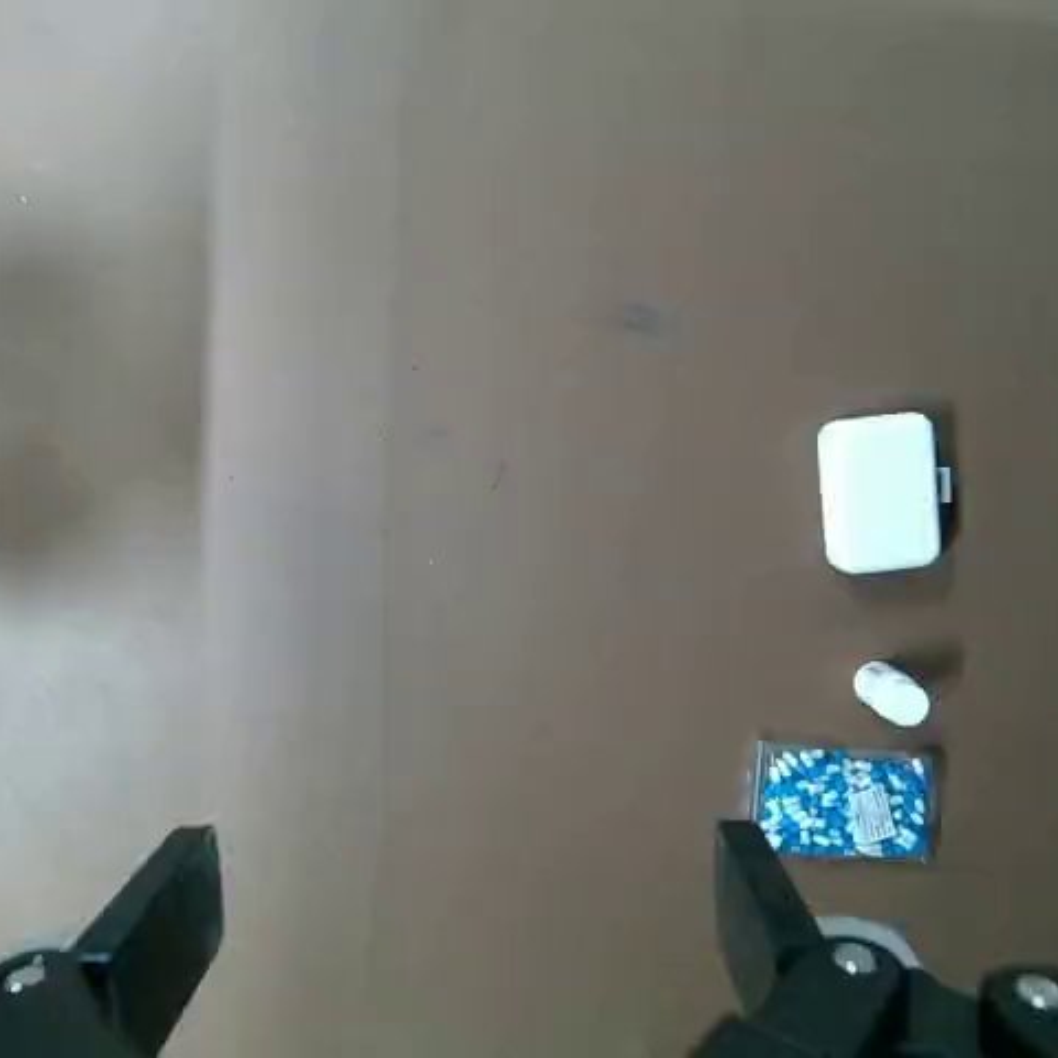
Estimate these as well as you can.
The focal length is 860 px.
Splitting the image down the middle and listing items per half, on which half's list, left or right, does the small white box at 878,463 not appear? Left
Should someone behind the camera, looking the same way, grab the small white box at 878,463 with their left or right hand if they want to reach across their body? Left
